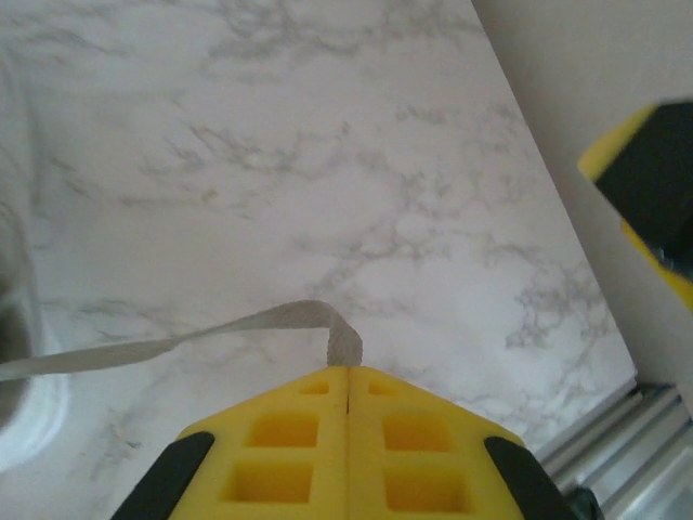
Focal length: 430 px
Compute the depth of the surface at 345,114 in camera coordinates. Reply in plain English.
Measured from the camera, the surface at 345,114 is 41.7 cm away.
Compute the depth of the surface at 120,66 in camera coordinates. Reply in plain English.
Measured from the camera, the surface at 120,66 is 33.3 cm away.
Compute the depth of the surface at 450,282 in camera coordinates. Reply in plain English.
Measured from the camera, the surface at 450,282 is 41.5 cm away.
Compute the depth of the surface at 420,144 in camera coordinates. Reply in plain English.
Measured from the camera, the surface at 420,144 is 44.9 cm away.
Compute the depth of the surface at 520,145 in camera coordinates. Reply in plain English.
Measured from the camera, the surface at 520,145 is 52.2 cm away.
